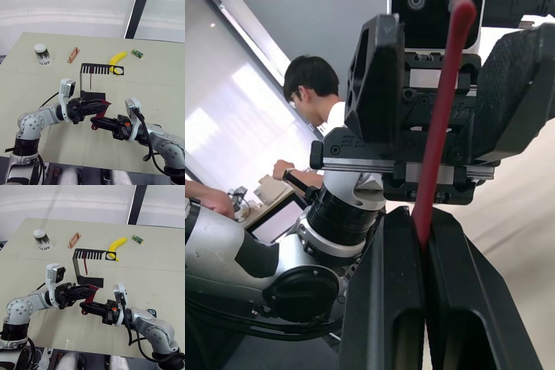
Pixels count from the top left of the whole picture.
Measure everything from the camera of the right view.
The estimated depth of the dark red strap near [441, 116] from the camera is 0.069 meters.
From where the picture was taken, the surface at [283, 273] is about 0.267 meters away.
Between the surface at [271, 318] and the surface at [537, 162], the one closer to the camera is the surface at [271, 318].
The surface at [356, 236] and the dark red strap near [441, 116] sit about 0.207 meters from each other.
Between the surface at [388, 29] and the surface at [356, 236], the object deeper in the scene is the surface at [356, 236].
